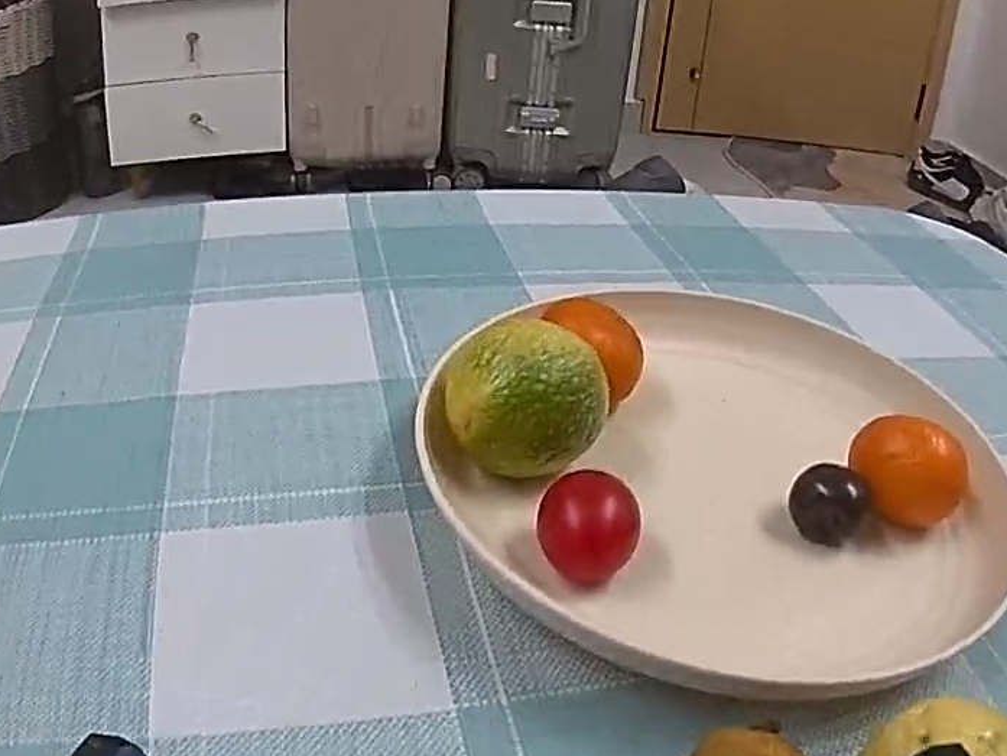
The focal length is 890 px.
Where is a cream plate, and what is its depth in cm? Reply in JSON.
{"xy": [751, 392], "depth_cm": 39.7}
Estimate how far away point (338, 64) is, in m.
1.65
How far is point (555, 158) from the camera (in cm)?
181.0
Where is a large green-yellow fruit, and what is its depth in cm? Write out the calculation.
Position in the image: (528, 392)
Edge pixels: (466, 450), (586, 341)
Apparent span = √((586 - 466)² + (450 - 341)²) = 162 px
Physical span ≈ 5.9 cm
Distance from the camera = focal length × physical span / apparent span = 890 × 5.9 / 162 = 32.4 cm
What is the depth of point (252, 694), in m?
0.25
